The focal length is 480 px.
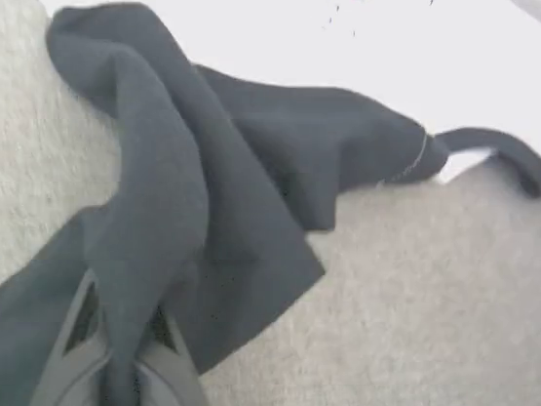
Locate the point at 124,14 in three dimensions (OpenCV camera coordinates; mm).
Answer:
(-57, -75, 185)

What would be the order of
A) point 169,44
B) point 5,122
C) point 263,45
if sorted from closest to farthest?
point 5,122 → point 169,44 → point 263,45

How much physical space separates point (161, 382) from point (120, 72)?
122mm

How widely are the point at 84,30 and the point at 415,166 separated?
15.0 cm

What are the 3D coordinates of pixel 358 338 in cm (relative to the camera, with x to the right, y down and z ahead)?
(3.2, 5.3, 20.1)

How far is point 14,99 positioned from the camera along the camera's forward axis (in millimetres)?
156

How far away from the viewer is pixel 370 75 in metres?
0.26

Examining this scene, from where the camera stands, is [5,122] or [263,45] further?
[263,45]

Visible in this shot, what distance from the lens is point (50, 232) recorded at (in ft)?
0.47

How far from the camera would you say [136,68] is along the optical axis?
6.31 inches

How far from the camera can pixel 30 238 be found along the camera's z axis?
139 mm

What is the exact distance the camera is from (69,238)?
0.14 m

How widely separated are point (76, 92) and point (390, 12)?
0.17 m

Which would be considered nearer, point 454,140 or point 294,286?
point 294,286

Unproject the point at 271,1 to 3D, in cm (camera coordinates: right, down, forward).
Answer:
(0.0, -9.7, 24.1)

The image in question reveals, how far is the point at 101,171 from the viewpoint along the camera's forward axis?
162 millimetres

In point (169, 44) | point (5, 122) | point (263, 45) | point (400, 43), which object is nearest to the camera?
point (5, 122)

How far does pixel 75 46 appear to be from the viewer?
16.8cm

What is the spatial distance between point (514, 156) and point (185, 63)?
0.19 metres

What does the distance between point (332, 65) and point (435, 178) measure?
0.08 metres

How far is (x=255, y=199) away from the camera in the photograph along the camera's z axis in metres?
0.17

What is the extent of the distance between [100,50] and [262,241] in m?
0.09

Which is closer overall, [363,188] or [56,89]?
[56,89]
